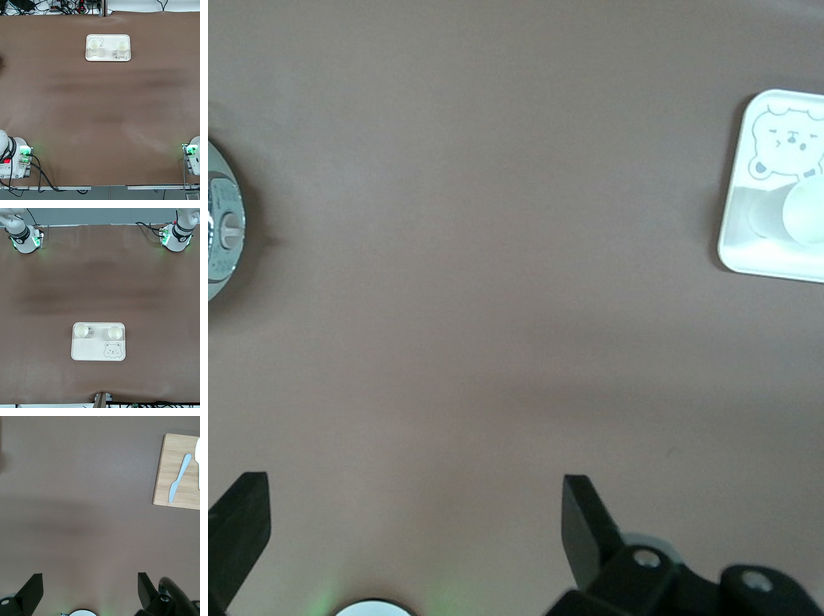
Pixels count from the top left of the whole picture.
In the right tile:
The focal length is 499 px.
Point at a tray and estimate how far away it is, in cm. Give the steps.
Pixel: (751, 251)
Endpoints: (783, 277), (806, 94)
Size in pixels = √((806 − 783)² + (277 − 94)²) = 184 px
True size ≈ 22.3 cm
Distance from the camera = focal length × true size / size in pixels = 499 × 22.3 / 184 = 60.5 cm
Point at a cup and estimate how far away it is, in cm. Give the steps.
Pixel: (818, 212)
Endpoints: (801, 182), (801, 243)
Size in pixels = 243 − 182 = 61 px
True size ≈ 6.5 cm
Distance from the camera = focal length × true size / size in pixels = 499 × 6.5 / 61 = 53.2 cm
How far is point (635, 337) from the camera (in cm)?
64.8
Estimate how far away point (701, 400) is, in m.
0.660
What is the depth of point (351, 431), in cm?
66.8
